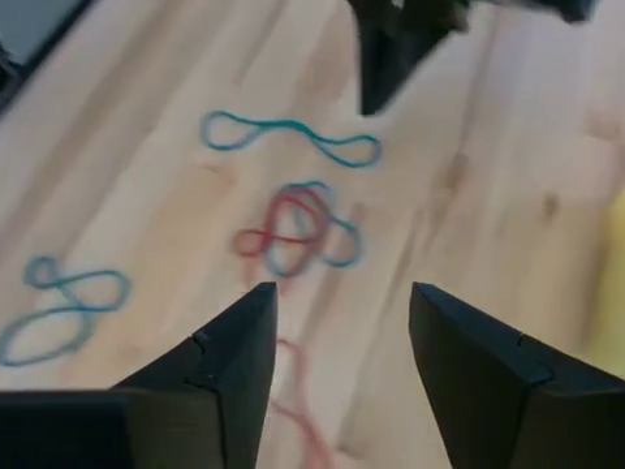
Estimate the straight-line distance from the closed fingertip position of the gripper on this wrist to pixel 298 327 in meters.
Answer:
0.172

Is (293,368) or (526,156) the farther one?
(526,156)

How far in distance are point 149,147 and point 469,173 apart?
0.249 metres

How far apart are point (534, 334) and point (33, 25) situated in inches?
19.92

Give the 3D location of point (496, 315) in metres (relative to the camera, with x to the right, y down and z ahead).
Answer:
(0.116, 0.051, 0.268)

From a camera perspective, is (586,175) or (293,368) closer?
(293,368)

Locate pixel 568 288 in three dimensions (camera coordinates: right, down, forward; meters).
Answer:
(0.164, 0.035, 0.272)

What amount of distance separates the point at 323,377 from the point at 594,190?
22.8 centimetres

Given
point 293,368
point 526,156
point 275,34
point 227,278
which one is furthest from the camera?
point 275,34

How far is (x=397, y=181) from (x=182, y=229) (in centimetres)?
16.1

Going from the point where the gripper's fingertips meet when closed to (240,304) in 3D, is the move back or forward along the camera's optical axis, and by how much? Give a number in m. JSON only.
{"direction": "back", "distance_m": 0.018}

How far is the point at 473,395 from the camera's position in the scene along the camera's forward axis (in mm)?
75

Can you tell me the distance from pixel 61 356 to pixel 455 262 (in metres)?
0.268

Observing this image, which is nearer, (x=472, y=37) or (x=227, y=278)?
(x=227, y=278)

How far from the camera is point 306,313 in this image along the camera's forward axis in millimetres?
278

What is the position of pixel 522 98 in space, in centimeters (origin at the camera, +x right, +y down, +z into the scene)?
(16.6, -10.7, 33.3)

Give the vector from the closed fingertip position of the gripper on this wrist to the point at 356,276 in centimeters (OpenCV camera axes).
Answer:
(1.9, 1.0, 17.6)

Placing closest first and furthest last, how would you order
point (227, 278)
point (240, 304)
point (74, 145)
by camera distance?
point (240, 304), point (227, 278), point (74, 145)

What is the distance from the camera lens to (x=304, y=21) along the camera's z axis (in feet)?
1.263

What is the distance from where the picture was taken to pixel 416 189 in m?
0.308

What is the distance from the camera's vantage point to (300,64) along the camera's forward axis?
14.33 inches

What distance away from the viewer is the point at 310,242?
0.975 feet

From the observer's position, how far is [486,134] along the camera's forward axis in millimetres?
322

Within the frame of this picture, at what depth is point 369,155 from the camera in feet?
1.055

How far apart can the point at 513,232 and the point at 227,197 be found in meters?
0.205

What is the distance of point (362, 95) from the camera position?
271 millimetres

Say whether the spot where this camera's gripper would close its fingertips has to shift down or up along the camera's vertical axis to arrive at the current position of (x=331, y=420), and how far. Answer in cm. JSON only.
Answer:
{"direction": "down", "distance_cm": 9.2}
